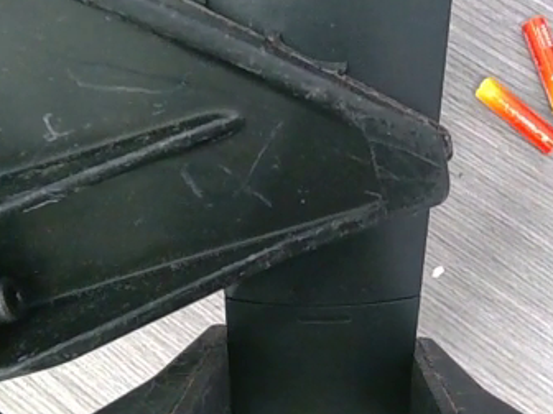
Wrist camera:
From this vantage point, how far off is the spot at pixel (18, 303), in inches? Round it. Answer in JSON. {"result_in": 4}
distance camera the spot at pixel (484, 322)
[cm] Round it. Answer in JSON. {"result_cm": 28}
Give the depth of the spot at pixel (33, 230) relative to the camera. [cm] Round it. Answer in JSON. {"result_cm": 10}
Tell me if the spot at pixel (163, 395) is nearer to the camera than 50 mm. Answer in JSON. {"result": false}
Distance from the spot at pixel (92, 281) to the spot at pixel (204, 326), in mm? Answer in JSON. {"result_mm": 214}
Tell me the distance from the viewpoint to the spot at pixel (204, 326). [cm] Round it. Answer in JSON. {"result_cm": 31}
